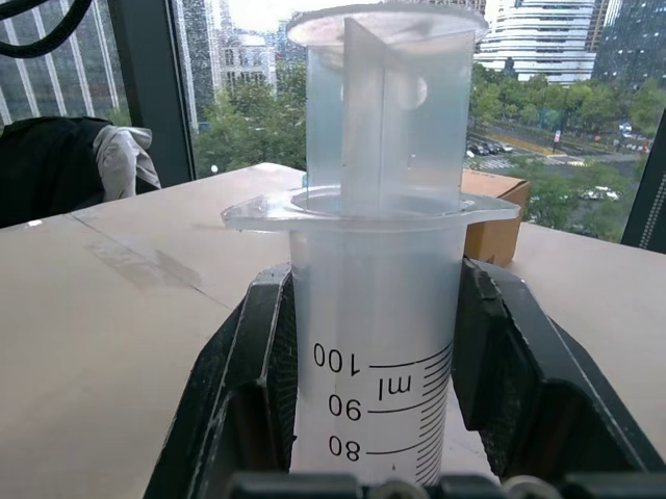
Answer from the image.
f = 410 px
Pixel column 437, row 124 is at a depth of eight centimetres.
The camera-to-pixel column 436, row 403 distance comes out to nine centimetres.
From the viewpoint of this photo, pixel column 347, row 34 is seven centimetres away.
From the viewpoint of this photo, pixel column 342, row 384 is eight centimetres away.
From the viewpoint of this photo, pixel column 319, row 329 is eight centimetres away.
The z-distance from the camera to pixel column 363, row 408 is eight centimetres.
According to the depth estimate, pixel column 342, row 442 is eight centimetres from the camera.
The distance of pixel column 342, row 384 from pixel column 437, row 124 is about five centimetres.
